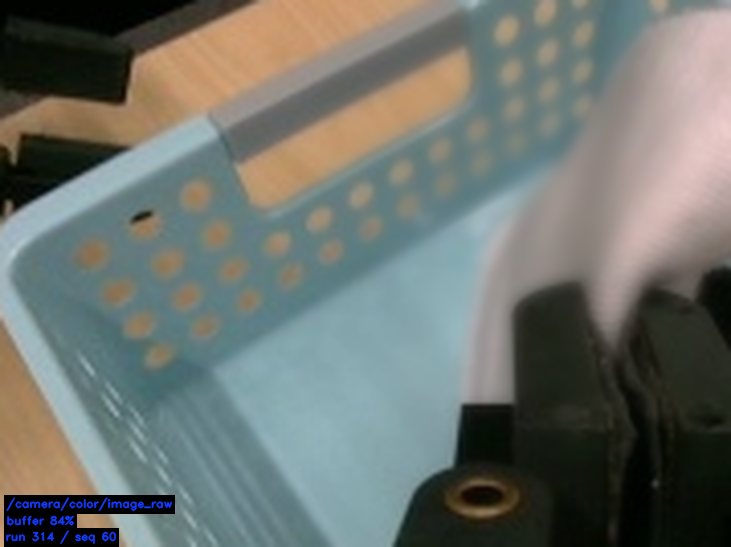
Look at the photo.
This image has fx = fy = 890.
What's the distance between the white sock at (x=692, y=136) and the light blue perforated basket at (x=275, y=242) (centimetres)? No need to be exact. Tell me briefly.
Roughly 19 centimeters in a straight line.

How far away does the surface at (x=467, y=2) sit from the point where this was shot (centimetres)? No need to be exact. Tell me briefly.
The depth is 26 centimeters.

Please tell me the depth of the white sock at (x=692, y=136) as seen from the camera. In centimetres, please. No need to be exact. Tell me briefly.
I'd say 9 centimeters.

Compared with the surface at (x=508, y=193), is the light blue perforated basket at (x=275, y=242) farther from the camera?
no

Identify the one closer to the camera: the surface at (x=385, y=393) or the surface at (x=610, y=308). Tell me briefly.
The surface at (x=610, y=308) sits closer.

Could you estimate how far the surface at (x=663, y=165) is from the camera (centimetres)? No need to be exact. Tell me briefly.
Looks like 10 centimeters.

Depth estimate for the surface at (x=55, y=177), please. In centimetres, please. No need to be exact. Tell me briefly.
Roughly 26 centimeters.

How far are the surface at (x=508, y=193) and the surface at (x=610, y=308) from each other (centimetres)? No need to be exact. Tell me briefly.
The distance is about 22 centimeters.

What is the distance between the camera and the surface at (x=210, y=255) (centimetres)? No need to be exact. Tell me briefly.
Roughly 26 centimeters from the viewpoint.

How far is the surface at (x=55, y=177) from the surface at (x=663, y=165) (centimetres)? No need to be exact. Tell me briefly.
It's about 21 centimeters.

